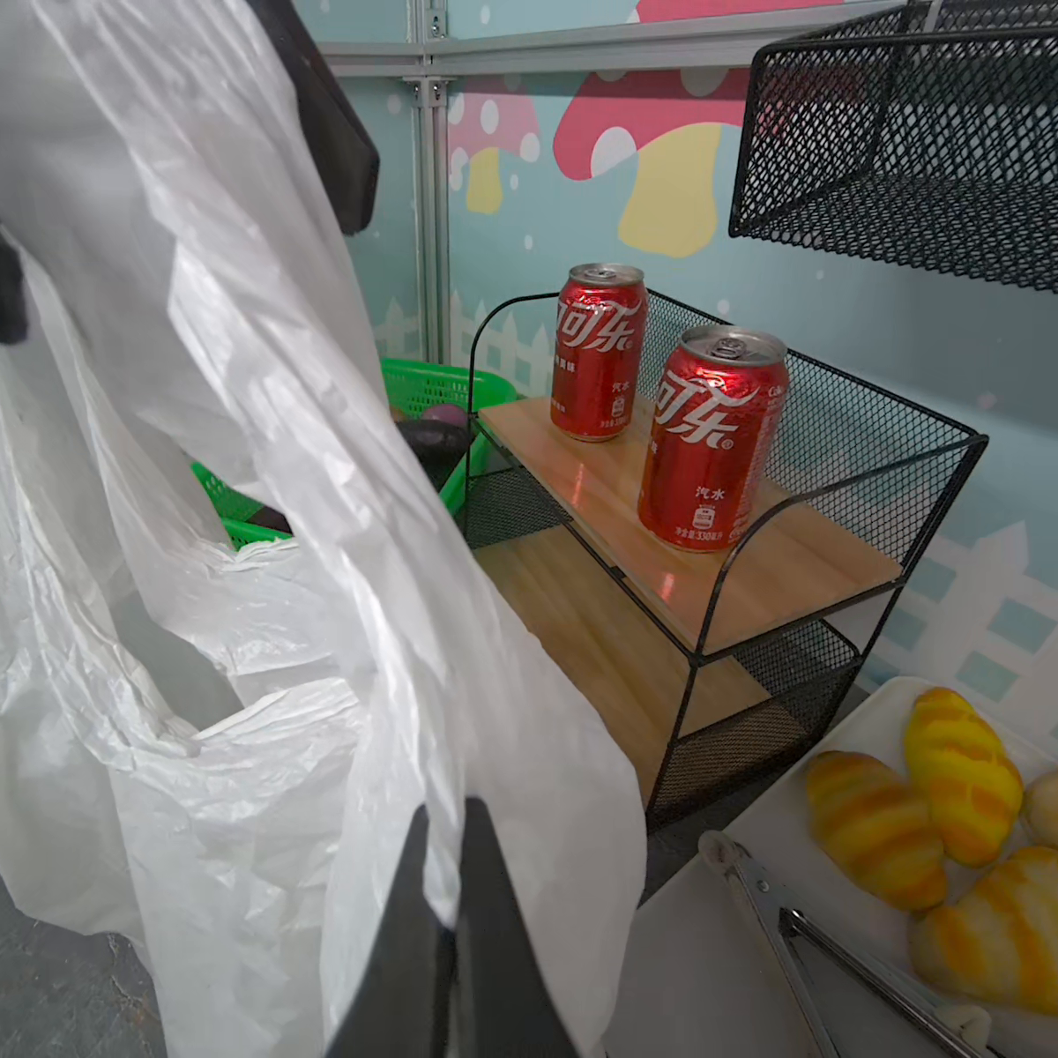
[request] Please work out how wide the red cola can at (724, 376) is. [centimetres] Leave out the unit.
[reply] 6.2
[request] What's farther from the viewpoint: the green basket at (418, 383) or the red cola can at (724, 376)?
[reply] green basket
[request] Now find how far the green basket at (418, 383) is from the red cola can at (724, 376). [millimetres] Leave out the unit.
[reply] 527
